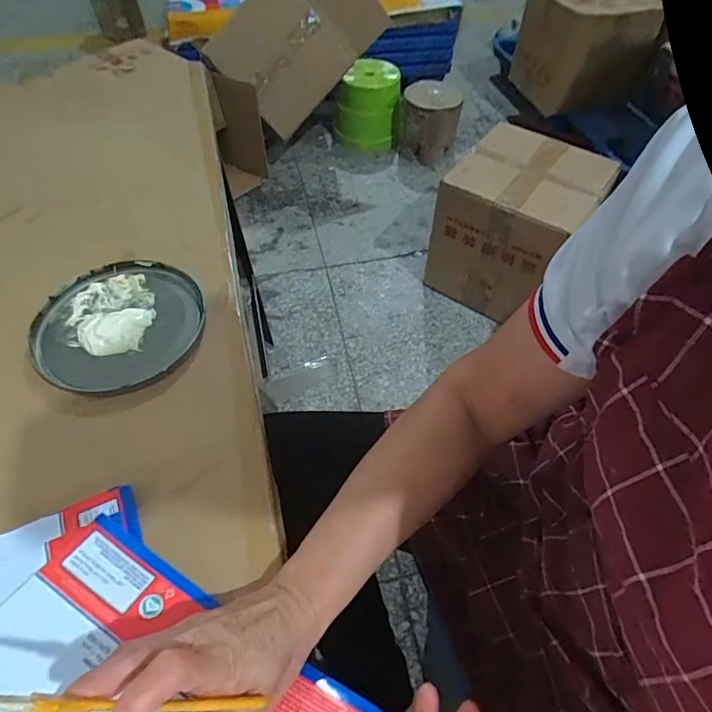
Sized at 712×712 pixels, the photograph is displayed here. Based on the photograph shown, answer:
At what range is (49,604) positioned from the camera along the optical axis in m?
0.321

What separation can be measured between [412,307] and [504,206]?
43.8 centimetres

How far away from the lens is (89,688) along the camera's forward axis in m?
0.228

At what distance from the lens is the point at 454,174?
1.233 metres

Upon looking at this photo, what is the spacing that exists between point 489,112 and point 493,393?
2307 mm

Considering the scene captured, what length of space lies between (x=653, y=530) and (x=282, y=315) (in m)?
1.328

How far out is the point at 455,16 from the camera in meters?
2.193

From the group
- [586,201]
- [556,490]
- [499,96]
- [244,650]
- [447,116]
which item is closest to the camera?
[244,650]

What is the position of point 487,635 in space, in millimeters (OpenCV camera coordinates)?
(115, 245, 420)

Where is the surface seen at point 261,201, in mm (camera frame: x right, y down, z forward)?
(-360, -587, 1832)

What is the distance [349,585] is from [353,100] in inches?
79.85

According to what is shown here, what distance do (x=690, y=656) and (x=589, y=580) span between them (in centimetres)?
14.8

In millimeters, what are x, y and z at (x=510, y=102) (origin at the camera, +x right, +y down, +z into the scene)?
(758, -1246, 2365)

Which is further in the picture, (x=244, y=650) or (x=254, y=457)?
(x=254, y=457)

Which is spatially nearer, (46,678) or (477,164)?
(46,678)

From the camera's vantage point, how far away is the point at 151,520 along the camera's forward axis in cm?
37.9

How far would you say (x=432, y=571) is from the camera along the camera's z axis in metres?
0.502

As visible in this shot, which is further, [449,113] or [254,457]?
[449,113]

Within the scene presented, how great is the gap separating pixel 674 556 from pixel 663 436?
50mm

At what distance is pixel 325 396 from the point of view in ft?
4.253

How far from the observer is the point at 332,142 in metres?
2.163

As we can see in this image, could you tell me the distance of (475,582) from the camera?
1.435 feet

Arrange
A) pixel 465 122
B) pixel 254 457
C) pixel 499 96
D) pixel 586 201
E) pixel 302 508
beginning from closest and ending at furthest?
pixel 254 457 → pixel 302 508 → pixel 586 201 → pixel 465 122 → pixel 499 96
